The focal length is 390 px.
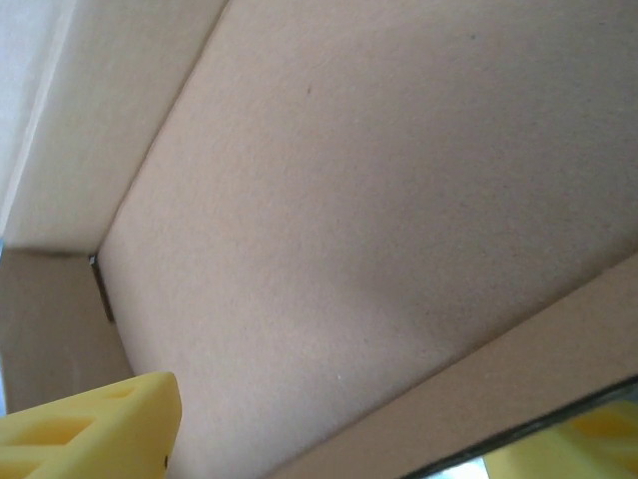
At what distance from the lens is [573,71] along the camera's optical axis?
0.286 feet

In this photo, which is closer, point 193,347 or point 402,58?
point 402,58

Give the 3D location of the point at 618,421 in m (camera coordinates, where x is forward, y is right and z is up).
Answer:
(0.068, 0.053, -0.032)

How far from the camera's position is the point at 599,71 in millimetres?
84

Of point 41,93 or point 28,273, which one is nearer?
point 41,93

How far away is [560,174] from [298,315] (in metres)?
0.090

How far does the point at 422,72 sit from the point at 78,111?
0.515ft

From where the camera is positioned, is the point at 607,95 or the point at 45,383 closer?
the point at 607,95

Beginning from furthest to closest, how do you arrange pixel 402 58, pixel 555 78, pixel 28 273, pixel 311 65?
pixel 28 273 > pixel 311 65 > pixel 402 58 > pixel 555 78

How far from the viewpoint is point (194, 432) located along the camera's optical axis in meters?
0.180

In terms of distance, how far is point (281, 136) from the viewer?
0.145m

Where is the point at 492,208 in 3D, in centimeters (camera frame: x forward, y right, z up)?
(9.8, 4.4, 0.8)

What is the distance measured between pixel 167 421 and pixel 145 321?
0.433 feet

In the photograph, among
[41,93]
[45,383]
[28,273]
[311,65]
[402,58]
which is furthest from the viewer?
[28,273]

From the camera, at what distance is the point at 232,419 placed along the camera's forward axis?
0.163m

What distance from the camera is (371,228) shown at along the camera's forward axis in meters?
0.121

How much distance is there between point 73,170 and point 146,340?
3.77 inches

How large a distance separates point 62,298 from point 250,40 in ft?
0.567

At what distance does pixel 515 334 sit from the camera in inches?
3.62

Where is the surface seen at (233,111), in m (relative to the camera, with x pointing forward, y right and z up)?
(0.162, -0.035, 0.053)

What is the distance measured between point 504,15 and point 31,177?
215 mm

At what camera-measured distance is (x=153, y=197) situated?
0.202 metres

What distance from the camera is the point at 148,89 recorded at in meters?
0.183
